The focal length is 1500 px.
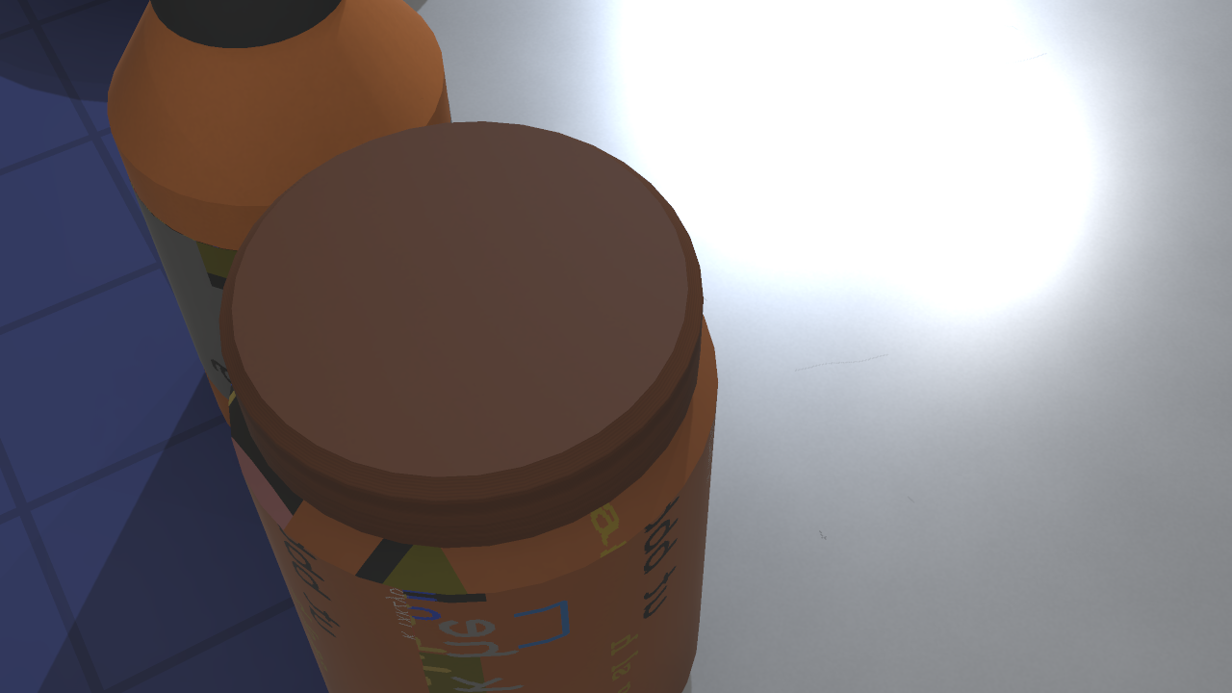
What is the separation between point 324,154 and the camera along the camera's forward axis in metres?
0.23

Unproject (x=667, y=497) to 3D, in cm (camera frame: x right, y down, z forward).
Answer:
(0.7, 1.9, 19.3)

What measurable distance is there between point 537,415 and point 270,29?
78 mm

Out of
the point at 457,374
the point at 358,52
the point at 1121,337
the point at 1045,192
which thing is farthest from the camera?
the point at 1045,192

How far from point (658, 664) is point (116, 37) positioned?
221 mm

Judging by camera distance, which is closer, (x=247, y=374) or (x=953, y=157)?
(x=247, y=374)

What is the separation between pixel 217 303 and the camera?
0.25 meters

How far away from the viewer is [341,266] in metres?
0.19

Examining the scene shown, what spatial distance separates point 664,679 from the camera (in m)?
0.24

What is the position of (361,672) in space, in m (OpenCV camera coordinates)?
(-0.036, 0.047, 0.215)

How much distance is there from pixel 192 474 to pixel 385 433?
0.13 meters

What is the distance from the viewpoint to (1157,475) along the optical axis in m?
0.29

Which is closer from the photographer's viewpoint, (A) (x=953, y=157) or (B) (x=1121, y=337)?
(B) (x=1121, y=337)

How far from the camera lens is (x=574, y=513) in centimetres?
18.2

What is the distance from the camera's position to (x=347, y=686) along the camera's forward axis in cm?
22.6

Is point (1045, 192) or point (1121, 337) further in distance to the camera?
point (1045, 192)

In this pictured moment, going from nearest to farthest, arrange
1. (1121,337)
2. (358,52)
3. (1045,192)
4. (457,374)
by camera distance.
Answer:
(457,374), (358,52), (1121,337), (1045,192)

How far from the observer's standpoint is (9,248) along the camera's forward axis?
32.3 cm

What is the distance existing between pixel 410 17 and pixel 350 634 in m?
0.10

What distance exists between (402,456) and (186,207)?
78 mm

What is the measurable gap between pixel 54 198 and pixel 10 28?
60 millimetres

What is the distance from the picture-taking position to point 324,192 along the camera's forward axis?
7.82 inches

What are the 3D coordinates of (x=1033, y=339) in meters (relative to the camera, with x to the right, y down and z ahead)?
(0.085, -0.001, 0.306)
